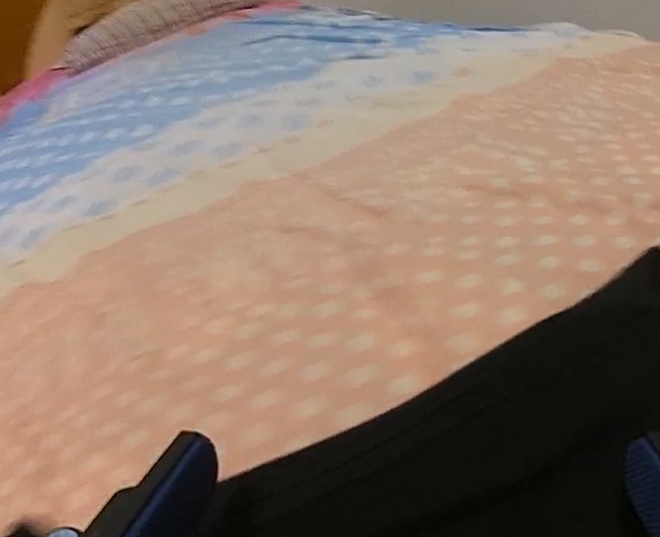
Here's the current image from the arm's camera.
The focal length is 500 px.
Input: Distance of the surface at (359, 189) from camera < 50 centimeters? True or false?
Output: true
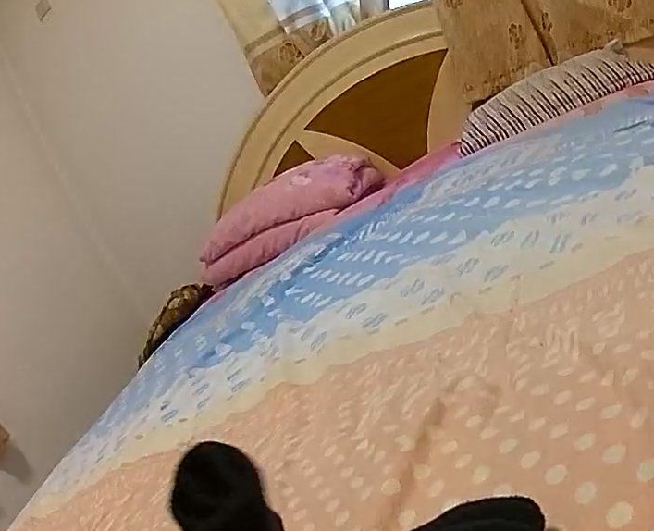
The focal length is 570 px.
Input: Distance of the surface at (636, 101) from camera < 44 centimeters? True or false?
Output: false
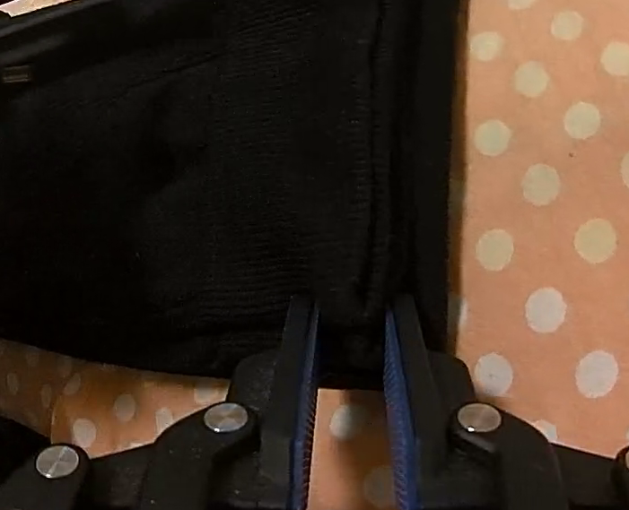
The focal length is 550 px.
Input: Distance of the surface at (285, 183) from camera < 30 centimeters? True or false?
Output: true
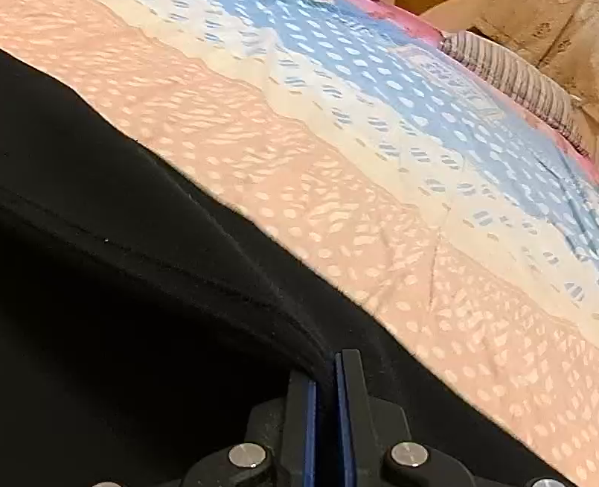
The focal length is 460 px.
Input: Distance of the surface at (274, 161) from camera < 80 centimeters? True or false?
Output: true
